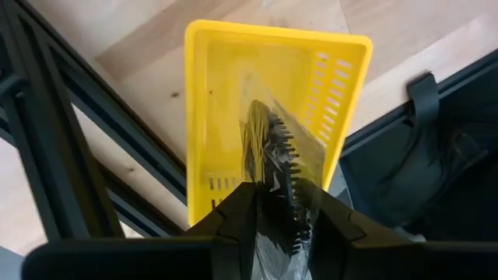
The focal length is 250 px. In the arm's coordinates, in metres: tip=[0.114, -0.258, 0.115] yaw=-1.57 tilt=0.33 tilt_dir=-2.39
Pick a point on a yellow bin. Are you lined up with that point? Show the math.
Yellow bin: at (306, 65)
Spot straight below the gripper: (228, 81)
Error right in the image: about 0.068 m
Error up in the image: about 0.011 m
Image right, in the arm's axes = (cos(yaw), sin(yaw)) = (cos(-1.57), sin(-1.57)) = (0.001, -1.000)
Image up, in the arm's axes = (-sin(yaw), cos(yaw)) = (1.000, 0.001)
Move = error right * image right + error up * image up = 0.068 * (0.001, -1.000) + 0.011 * (1.000, 0.001) = (0.011, -0.068) m
New position = tip + move = (0.114, -0.258) + (0.011, -0.068) = (0.125, -0.326) m
Distance to move = sqrt(0.011^2 + (-0.068)^2) = 0.069 m
Lined up (within 0.02 m)? 0.069 >= 0.02, so no
